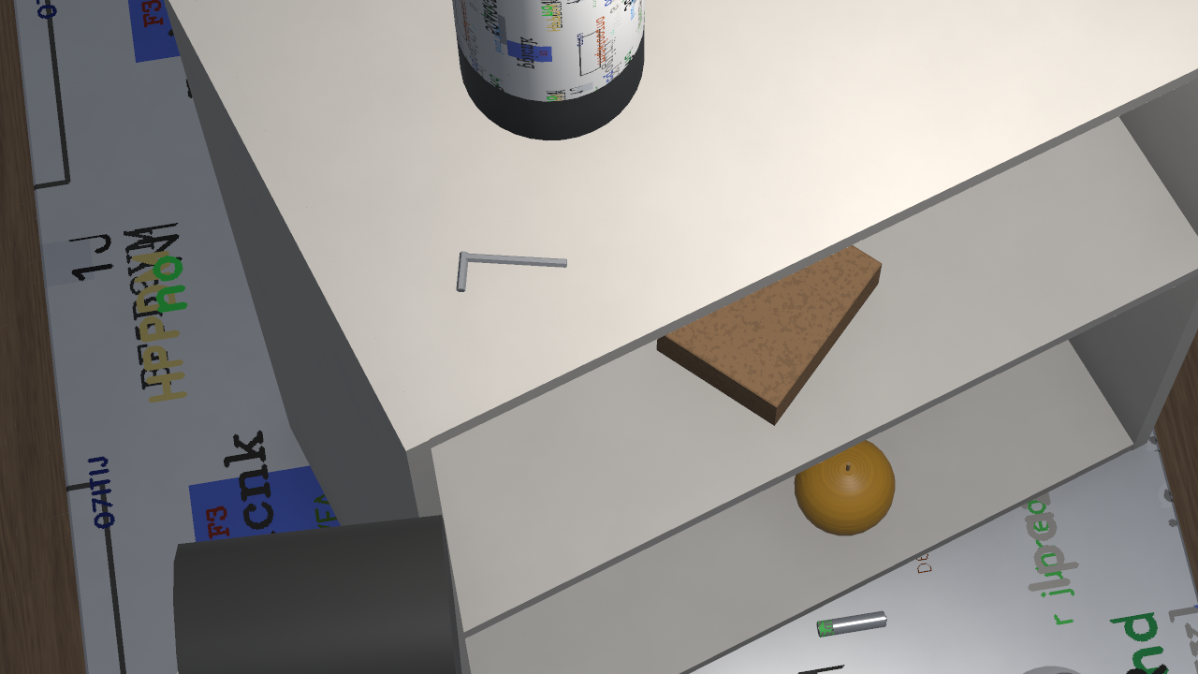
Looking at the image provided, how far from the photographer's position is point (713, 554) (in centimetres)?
193.2

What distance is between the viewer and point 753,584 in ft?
6.312

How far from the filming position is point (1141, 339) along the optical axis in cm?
185.7

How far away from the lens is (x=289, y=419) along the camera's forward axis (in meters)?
1.956

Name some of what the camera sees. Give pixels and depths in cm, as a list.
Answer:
- box [776,332]: 164.2 cm

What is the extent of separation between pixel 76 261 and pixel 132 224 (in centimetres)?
4.6

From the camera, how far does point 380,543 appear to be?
4.032ft

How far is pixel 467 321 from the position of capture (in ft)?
4.461

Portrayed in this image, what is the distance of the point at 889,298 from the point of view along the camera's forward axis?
168.2 centimetres

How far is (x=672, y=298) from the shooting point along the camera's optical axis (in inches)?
53.67

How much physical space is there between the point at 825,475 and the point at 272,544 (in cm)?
71.1

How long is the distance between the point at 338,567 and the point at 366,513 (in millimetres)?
488

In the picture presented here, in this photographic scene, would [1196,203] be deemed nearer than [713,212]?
No

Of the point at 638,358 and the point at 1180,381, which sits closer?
the point at 638,358

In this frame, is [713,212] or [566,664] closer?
[713,212]

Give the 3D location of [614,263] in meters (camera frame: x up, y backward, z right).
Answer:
(0.034, -1.370, 0.007)

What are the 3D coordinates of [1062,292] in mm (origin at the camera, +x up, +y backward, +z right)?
(25, -1682, 263)

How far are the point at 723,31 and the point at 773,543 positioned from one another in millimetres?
591
